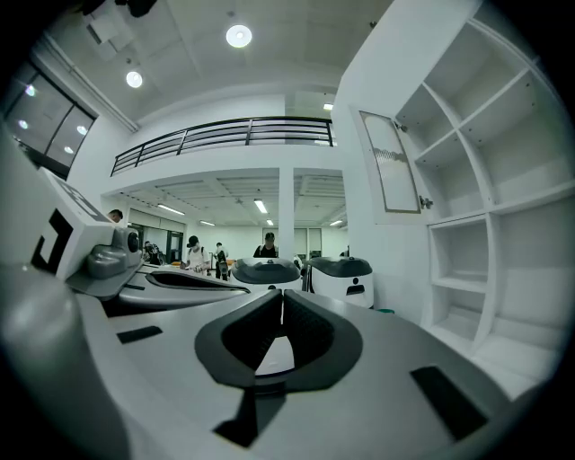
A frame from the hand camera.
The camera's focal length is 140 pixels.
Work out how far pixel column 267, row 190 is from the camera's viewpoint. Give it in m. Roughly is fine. It's 3.20 meters away.
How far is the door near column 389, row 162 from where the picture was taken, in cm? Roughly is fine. Approximately 49 centimeters.
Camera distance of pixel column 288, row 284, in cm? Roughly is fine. I'd estimate 84 centimeters.
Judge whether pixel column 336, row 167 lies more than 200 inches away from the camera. no
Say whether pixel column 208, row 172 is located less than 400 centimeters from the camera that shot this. yes
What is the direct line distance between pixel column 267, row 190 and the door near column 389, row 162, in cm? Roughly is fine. Straight line: 291 centimeters.
